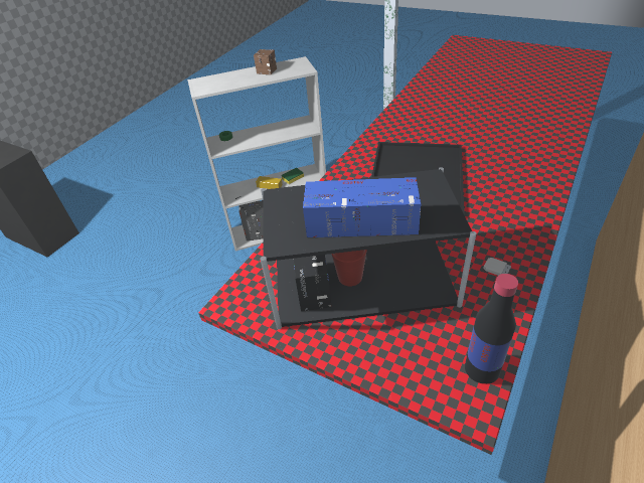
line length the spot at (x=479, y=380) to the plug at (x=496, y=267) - 0.28 m.
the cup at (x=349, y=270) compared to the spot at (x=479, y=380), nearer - The spot at (x=479, y=380).
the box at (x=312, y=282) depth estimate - 0.89 m.
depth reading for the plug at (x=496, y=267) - 0.99 m.
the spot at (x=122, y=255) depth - 2.45 m.
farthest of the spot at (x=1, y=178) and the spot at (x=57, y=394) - The spot at (x=1, y=178).
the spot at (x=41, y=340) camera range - 2.08 m.
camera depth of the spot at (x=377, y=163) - 1.32 m.
